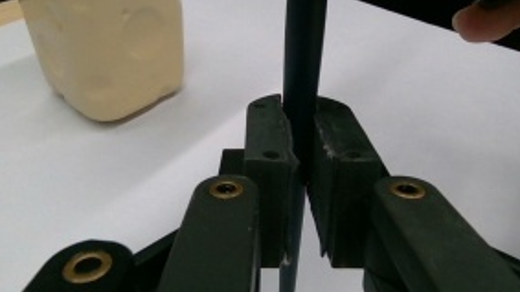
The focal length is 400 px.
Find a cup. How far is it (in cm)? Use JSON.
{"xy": [101, 21], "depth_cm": 22.3}
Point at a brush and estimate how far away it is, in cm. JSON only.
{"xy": [304, 48], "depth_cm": 8.1}
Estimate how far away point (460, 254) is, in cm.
5.9
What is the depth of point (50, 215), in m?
0.216
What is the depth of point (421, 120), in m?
0.310
